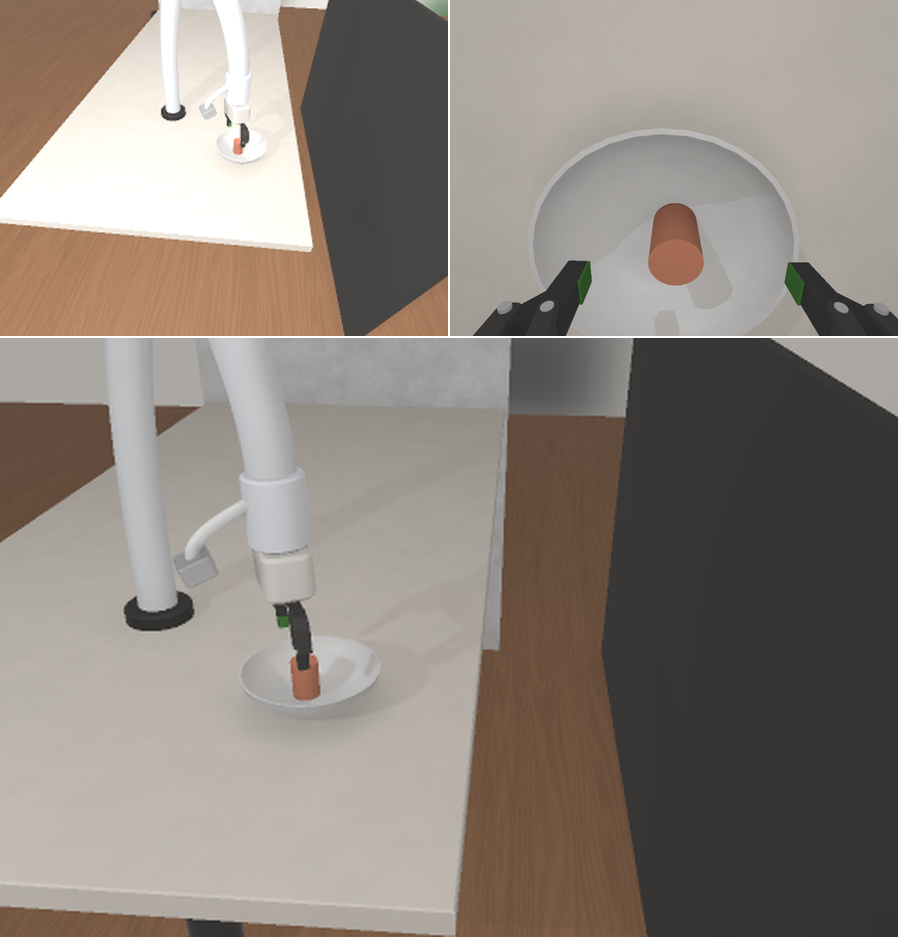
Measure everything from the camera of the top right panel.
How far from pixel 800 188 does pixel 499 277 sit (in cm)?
24.0

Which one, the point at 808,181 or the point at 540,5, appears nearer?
the point at 540,5

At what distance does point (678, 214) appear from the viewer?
0.166m

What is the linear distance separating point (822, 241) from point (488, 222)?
0.250m

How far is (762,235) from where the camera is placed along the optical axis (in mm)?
173

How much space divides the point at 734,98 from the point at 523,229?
176 mm

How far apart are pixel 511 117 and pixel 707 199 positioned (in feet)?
0.456

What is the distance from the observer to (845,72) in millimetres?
158

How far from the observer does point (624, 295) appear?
194 millimetres

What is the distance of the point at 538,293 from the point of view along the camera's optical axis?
0.689ft

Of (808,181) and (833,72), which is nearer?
(833,72)

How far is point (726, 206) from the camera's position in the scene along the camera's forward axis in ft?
0.590

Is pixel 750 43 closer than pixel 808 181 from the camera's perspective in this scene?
Yes

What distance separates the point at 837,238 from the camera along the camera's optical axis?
0.644ft

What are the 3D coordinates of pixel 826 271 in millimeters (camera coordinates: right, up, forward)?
(122, -83, 206)

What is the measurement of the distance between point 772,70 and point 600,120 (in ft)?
0.365

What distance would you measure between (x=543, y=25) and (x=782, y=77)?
14.5 centimetres

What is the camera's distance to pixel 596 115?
0.165 m

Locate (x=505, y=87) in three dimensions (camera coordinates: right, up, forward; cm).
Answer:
(-10.3, 5.0, 15.9)

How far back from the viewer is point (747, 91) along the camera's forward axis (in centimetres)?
16.1

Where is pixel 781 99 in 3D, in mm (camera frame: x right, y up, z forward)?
(68, 43, 163)
